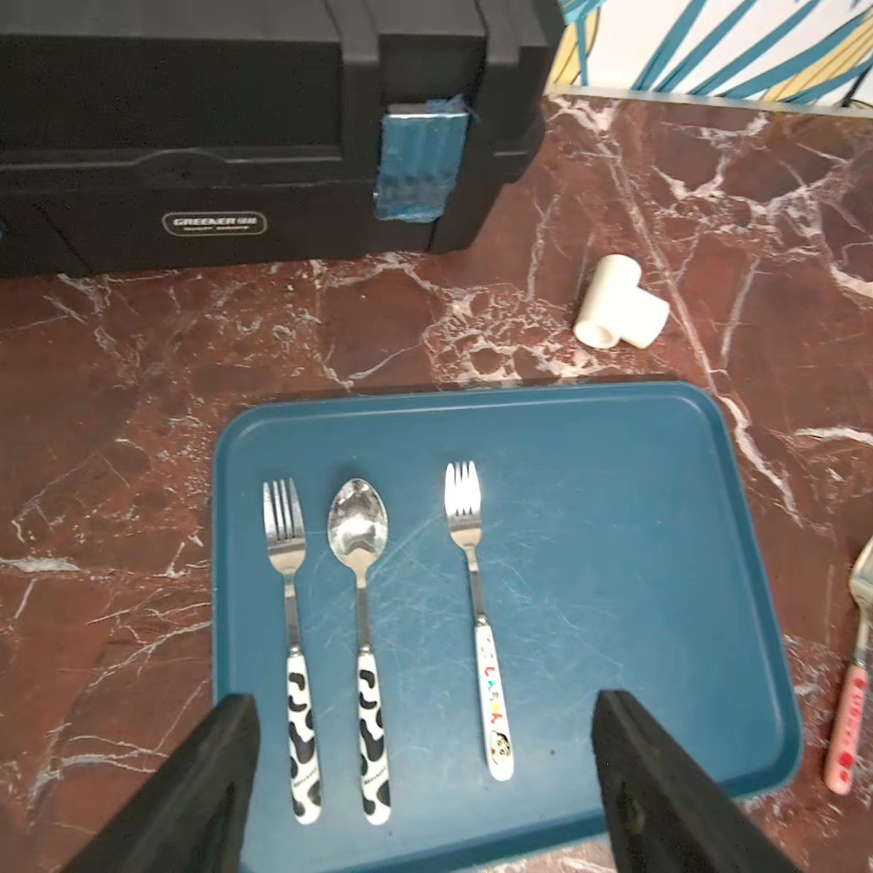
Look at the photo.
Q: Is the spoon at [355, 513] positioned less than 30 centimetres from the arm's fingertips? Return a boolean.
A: True
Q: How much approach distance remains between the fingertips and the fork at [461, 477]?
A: Approximately 22.9 centimetres.
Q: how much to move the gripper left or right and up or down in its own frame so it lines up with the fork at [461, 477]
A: 2.5 centimetres right, 9.0 centimetres down.
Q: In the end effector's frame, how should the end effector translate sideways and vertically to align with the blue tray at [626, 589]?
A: 14.2 centimetres right, 15.9 centimetres down.
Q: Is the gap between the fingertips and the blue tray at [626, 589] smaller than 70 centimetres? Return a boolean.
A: True
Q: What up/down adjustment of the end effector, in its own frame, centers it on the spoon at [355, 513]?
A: 8.9 centimetres down.
